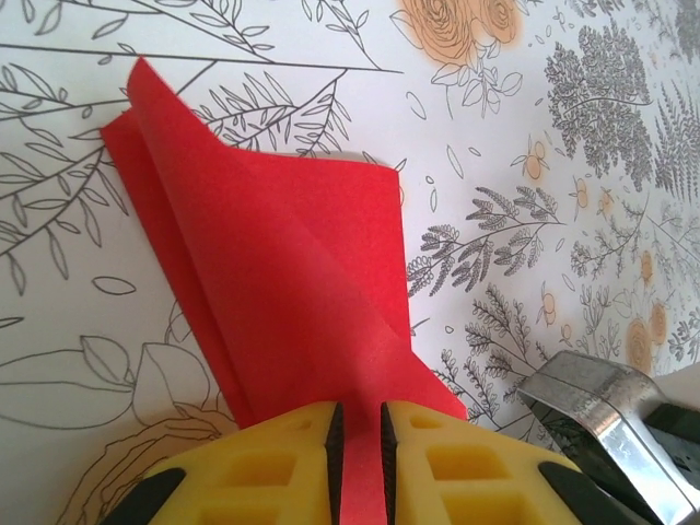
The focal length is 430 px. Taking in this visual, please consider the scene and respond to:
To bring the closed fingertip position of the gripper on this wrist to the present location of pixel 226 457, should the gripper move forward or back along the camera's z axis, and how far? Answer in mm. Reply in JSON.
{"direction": "back", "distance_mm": 26}

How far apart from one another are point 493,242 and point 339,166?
7.8 cm

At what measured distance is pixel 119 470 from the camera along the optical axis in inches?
3.16

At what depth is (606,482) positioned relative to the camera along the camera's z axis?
127 mm

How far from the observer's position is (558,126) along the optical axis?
0.205 metres

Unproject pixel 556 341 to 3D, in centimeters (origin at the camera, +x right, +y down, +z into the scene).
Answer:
(9.0, 3.5, 18.8)

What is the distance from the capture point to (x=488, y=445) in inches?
2.72

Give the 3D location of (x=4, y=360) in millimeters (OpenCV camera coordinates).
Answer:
(-59, 16, 71)

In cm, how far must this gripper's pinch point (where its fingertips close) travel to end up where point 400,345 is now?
1.9

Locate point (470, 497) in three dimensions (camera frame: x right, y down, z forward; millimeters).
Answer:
(16, 31, 57)

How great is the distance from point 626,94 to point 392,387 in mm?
272

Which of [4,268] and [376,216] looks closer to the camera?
[4,268]

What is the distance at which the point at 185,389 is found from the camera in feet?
0.292

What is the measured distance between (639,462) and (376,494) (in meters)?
0.068

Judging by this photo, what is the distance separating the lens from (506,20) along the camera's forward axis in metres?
0.183

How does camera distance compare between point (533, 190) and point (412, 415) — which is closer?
point (412, 415)

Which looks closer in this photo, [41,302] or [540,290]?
[41,302]

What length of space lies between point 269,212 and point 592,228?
197 millimetres

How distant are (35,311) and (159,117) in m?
0.041

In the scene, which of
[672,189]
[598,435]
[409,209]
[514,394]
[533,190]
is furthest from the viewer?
[672,189]

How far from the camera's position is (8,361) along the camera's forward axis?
0.071 m

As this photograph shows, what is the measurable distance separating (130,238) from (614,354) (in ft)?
0.778

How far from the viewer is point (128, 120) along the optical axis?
0.084 m

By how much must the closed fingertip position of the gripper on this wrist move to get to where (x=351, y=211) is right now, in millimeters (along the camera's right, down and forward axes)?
(-2, -48, 18)

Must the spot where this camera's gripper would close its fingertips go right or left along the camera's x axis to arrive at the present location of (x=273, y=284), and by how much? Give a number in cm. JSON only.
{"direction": "left", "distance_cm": 1.8}

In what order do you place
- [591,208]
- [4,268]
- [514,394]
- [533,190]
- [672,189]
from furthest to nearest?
[672,189] > [591,208] > [533,190] > [514,394] > [4,268]

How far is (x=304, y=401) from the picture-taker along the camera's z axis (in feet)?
0.299
